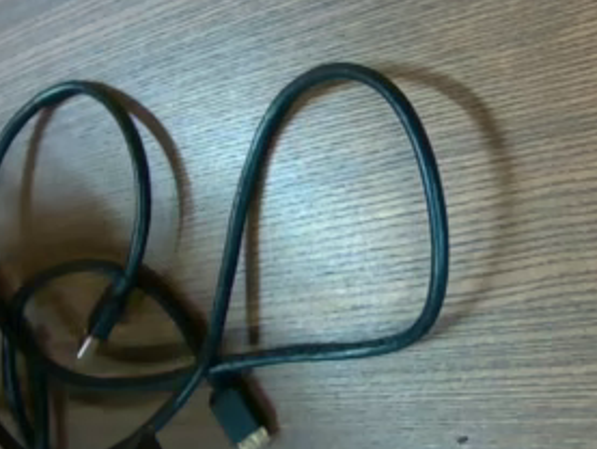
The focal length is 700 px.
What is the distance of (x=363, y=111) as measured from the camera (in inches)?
9.66

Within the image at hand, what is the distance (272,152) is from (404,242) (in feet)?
0.206

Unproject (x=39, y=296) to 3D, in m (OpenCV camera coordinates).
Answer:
(-0.111, 0.032, 0.339)

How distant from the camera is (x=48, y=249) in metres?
0.334

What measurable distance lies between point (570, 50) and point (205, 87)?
5.56 inches

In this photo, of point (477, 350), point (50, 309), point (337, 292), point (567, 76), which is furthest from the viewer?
point (50, 309)

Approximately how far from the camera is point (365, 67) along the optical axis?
0.792ft

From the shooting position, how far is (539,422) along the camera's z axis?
21.4 centimetres

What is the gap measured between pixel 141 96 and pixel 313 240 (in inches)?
3.89

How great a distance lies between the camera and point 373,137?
0.243m

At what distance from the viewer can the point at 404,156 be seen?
0.778 ft

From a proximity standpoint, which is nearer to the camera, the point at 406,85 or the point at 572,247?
the point at 572,247

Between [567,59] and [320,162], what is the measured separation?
9.5 cm

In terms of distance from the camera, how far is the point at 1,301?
35.2cm

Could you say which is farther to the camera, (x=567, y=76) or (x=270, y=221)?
(x=270, y=221)

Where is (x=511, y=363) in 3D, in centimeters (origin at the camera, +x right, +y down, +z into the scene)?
(6.9, 4.5, 21.9)

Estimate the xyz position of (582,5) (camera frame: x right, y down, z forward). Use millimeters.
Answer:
(87, -67, 202)

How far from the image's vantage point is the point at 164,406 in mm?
290

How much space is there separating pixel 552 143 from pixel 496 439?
0.323ft

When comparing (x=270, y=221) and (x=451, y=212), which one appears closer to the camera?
(x=451, y=212)

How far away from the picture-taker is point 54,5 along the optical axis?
1.069 ft

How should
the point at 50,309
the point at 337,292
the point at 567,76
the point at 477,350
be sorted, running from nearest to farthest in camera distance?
the point at 567,76 → the point at 477,350 → the point at 337,292 → the point at 50,309

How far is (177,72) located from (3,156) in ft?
0.342
